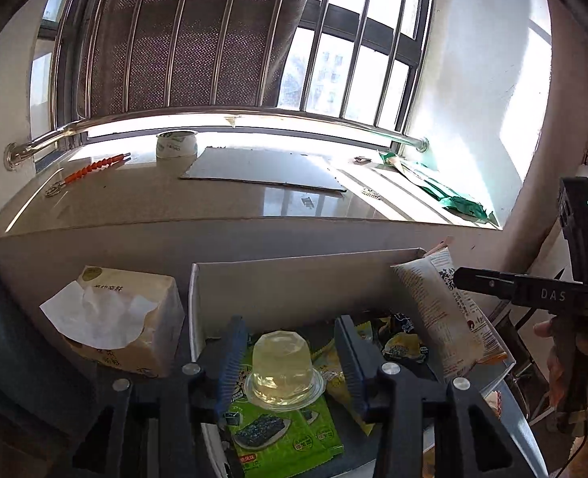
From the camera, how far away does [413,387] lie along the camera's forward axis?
0.061 metres

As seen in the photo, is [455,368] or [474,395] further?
[455,368]

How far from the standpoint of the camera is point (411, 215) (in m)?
0.405

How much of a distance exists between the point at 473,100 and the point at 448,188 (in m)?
0.374

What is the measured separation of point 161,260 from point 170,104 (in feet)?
1.647

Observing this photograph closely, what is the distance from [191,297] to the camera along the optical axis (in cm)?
17.2

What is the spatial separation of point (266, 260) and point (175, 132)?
1.440ft

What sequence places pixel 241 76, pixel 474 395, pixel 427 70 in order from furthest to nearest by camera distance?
pixel 427 70, pixel 241 76, pixel 474 395

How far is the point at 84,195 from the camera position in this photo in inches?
11.20

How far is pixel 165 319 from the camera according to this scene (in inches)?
8.49

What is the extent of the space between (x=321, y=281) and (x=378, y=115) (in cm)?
67.4

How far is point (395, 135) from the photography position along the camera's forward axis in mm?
750

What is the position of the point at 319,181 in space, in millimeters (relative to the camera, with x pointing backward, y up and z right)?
(-430, 103, 46)

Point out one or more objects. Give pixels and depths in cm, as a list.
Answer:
- white box (296,277): 25.1 cm

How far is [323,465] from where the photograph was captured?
16.0cm

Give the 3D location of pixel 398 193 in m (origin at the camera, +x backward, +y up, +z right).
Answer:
(-0.489, 0.100, 0.223)

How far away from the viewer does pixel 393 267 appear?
0.293 m

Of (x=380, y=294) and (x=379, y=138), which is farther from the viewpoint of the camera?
(x=379, y=138)
